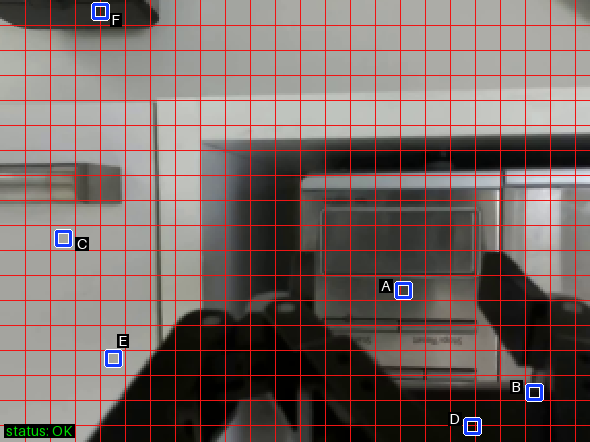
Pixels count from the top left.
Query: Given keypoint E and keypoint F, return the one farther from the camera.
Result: Keypoint F
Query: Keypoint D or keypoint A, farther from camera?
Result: Keypoint A
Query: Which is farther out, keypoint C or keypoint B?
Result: Keypoint C
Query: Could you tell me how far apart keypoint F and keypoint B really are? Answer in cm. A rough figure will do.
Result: ~54 centimeters
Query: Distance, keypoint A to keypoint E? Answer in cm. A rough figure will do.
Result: ~13 centimeters
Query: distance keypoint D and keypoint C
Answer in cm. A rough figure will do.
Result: ~19 centimeters
